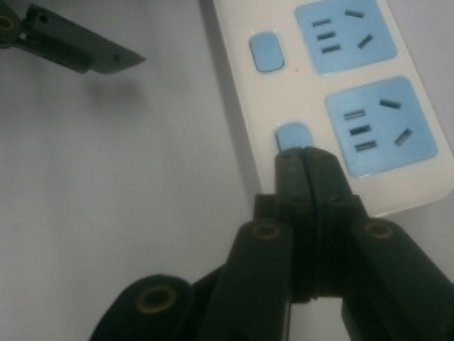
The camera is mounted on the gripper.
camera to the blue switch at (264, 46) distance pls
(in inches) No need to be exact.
6 inches
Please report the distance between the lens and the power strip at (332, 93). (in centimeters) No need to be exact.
13 centimeters
